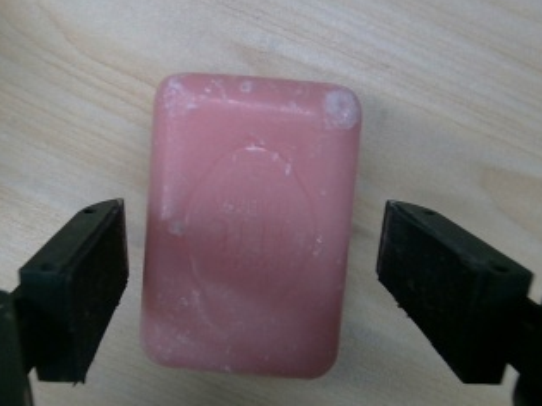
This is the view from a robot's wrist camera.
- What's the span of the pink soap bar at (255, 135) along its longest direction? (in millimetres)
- It's about 75 mm long.
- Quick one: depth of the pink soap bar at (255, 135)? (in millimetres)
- 93 mm or so.
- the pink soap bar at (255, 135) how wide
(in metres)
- It's about 0.052 m across.
